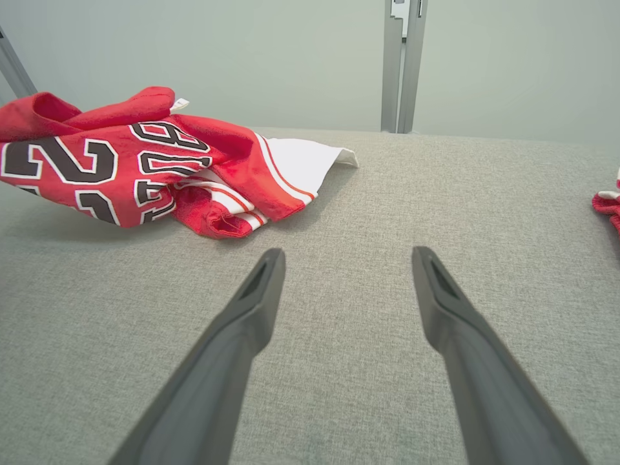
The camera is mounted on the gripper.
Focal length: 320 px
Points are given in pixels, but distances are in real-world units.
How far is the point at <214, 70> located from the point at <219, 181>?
600 millimeters
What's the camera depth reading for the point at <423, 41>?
611 millimeters
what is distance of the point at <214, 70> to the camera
763 millimeters
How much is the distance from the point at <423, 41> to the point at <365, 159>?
404 millimeters
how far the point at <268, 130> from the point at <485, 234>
352 millimeters
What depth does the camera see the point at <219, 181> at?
290 millimeters
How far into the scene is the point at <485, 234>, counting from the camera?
266 millimeters
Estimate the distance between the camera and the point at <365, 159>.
382 millimeters
